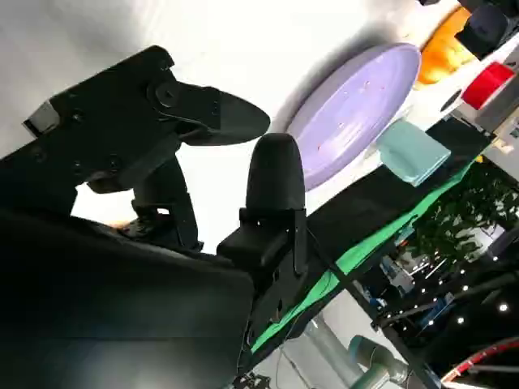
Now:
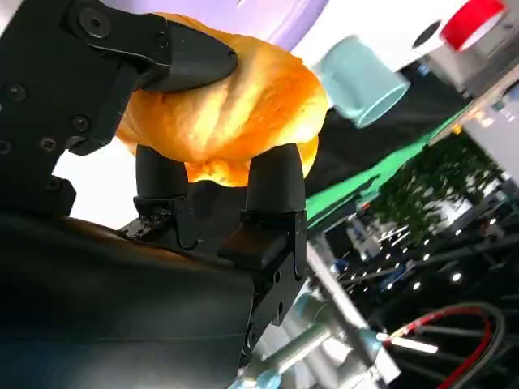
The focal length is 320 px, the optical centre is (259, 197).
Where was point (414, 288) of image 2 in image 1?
[459, 323]
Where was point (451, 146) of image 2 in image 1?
[474, 173]
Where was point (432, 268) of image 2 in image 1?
[474, 300]
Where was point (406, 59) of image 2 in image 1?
[436, 119]
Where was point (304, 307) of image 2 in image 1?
[357, 349]
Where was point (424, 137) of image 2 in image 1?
[455, 176]
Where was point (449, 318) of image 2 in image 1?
[504, 355]
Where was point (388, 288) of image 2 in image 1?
[430, 325]
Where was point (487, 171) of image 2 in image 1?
[516, 193]
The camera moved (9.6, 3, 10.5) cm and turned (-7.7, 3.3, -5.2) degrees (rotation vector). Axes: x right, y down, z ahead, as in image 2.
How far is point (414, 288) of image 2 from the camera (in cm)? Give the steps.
In image 1: (459, 323)
Lens distortion: small
Corrected for the turn = (459, 323) rotated by (7.7, -3.3, 5.2) degrees = (417, 288)
Disparity in x = 417 − 414 = 3 px, too small to triangulate
Depth by eye ≈ 475.2 cm
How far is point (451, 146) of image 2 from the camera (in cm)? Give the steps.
In image 1: (474, 173)
Lens distortion: small
Corrected for the turn = (474, 173) rotated by (7.7, -3.3, 5.2) degrees = (454, 149)
Disparity in x = 454 − 451 = 3 px, too small to triangulate
Depth by eye ≈ 397.7 cm
